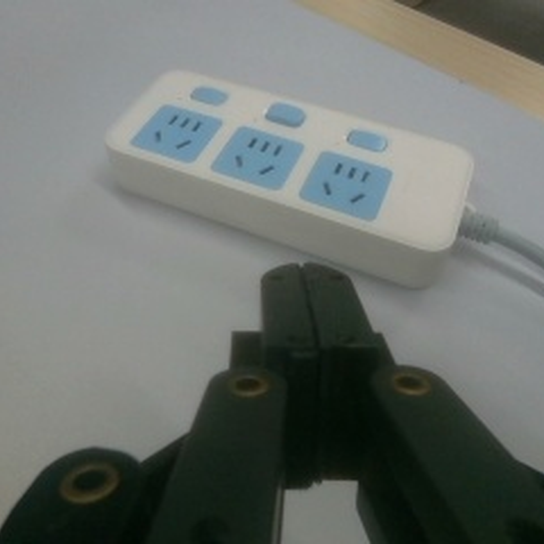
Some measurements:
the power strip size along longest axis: 16.4 cm
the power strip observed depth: 21.9 cm
